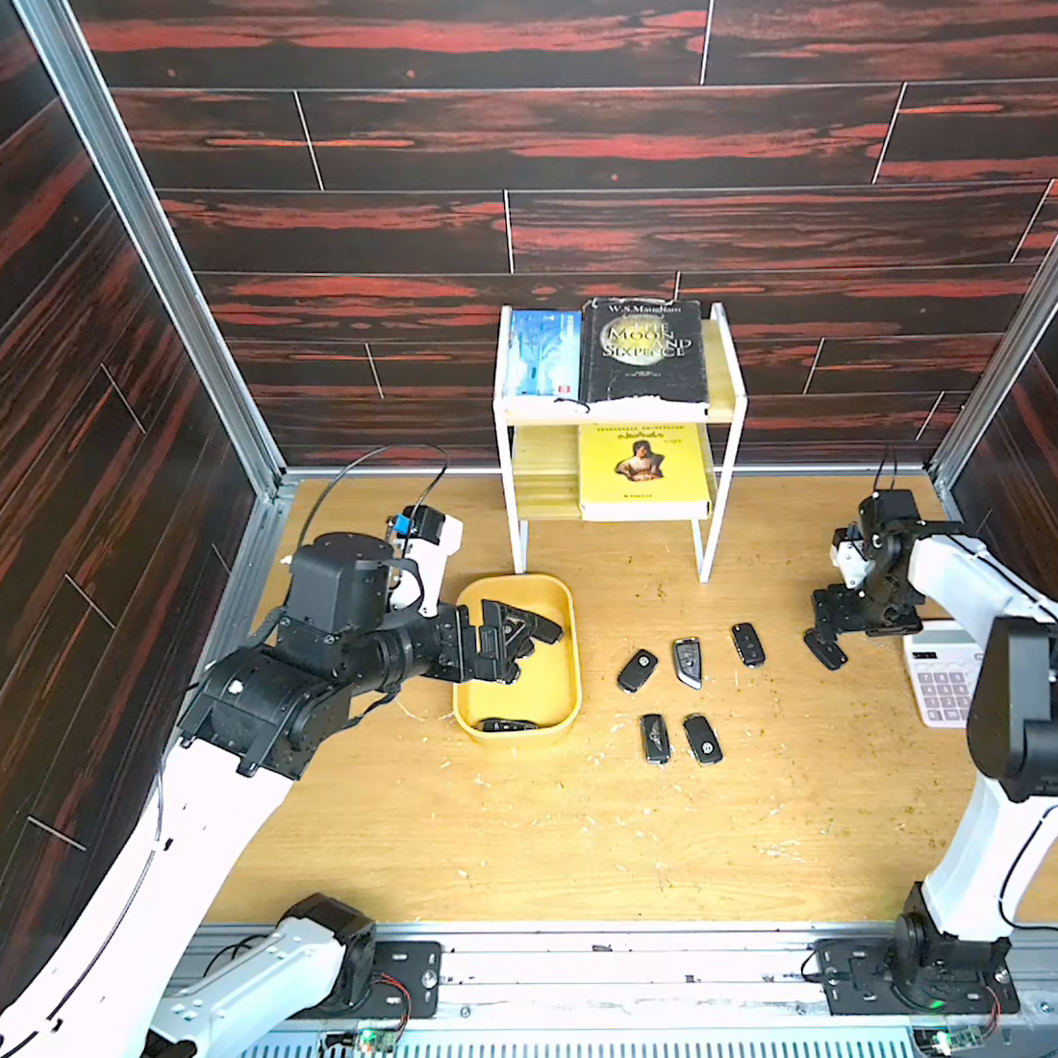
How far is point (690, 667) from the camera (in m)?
0.98
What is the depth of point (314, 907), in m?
0.67
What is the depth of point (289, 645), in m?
0.50
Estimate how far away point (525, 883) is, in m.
0.82
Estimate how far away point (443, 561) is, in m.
0.60
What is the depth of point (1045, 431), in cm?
101.1
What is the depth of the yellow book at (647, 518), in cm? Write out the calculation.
Edges: (583, 520), (711, 516)
Actual size: about 17.1 cm
Size in the image = sqrt((711 - 583)^2 + (520 - 516)^2) = 128 px
Focal length: about 710 px
Depth = focal length * actual size / size in the image = 710 * 17.1 / 128 = 94.9 cm
